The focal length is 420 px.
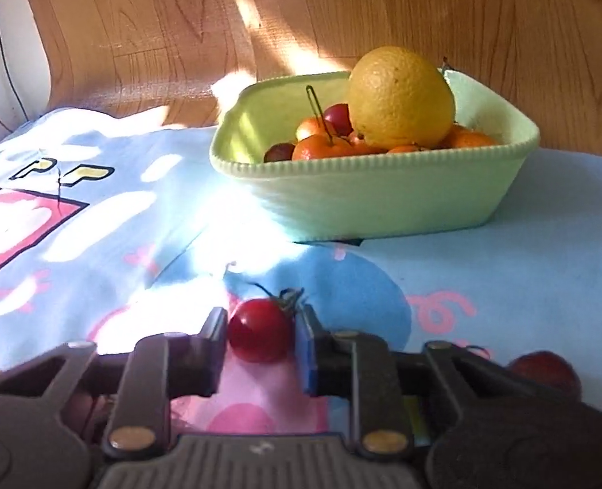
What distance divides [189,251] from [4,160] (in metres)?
0.35

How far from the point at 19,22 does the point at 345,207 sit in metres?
0.60

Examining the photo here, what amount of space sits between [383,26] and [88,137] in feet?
1.04

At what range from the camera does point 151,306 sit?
0.20 m

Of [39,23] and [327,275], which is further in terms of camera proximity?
[39,23]

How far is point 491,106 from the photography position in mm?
246

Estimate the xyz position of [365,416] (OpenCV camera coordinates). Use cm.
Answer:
(1.1, 2.8, 6.6)

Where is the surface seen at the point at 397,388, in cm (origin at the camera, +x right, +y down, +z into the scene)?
(1.8, 2.7, 7.5)

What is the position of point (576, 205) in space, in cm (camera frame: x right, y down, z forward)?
(17.0, -2.0, 22.3)

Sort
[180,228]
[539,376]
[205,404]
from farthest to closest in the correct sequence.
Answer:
[180,228], [205,404], [539,376]

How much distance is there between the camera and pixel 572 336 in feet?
0.49

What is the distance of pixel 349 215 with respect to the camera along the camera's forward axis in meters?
0.21

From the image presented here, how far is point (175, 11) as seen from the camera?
1.278 ft

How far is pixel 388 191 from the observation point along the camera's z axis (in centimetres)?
19.4

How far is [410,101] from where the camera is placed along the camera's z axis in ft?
0.68

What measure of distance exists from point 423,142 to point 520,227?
0.236ft

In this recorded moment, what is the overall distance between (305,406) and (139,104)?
1.395 ft

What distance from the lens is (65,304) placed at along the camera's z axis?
0.664 feet

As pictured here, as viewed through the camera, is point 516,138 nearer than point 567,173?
Yes

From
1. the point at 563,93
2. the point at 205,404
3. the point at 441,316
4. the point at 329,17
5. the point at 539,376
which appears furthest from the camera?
the point at 329,17

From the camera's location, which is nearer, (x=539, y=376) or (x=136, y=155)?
(x=539, y=376)

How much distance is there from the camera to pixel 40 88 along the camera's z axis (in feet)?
1.76

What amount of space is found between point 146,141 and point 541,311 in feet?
1.16
